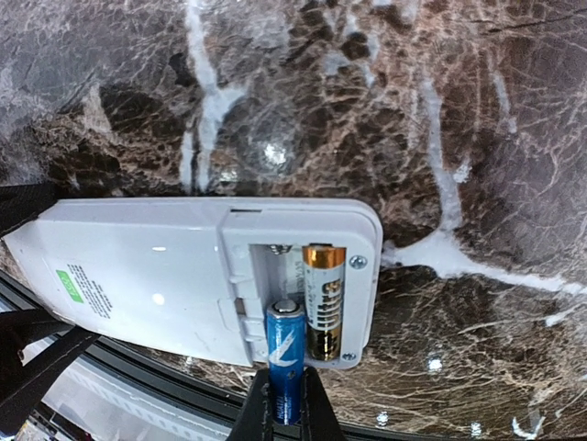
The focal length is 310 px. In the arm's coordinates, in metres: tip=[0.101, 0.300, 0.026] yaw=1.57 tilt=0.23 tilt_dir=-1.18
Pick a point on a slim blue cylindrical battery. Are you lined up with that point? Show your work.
Slim blue cylindrical battery: pixel (286, 354)
Where the gripper would land: (286, 380)
Offset right in the picture: about 0.001 m
Offset up in the picture: about 0.020 m
Picture right, in the arm's axes = (cos(yaw), sin(yaw)) = (cos(1.57), sin(1.57)) = (0.001, 1.000)
Picture up, in the arm's axes = (-sin(yaw), cos(yaw)) = (-1.000, 0.001)
Move = offset right * picture right + offset up * picture up = 0.001 * (0.001, 1.000) + 0.020 * (-1.000, 0.001) = (-0.020, 0.001) m
New position = tip + move = (0.101, 0.300) + (-0.020, 0.001) = (0.081, 0.301) m
Distance to move = sqrt((-0.020)^2 + 0.001^2) = 0.02002 m
Lined up (within 0.02 m)? 0.02002 >= 0.02, so no
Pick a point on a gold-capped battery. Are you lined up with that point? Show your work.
Gold-capped battery: pixel (322, 303)
Where the gripper would land: (286, 380)
Offset right in the picture: about 0.009 m
Offset up in the picture: about 0.037 m
Picture right, in the arm's axes = (cos(yaw), sin(yaw)) = (cos(1.57), sin(1.57)) = (0.001, 1.000)
Picture up, in the arm's axes = (-sin(yaw), cos(yaw)) = (-1.000, 0.001)
Move = offset right * picture right + offset up * picture up = 0.009 * (0.001, 1.000) + 0.037 * (-1.000, 0.001) = (-0.037, 0.009) m
New position = tip + move = (0.101, 0.300) + (-0.037, 0.009) = (0.064, 0.309) m
Distance to move = sqrt((-0.037)^2 + 0.009^2) = 0.038 m
Lined up (within 0.02 m)? 0.038 >= 0.02, so no
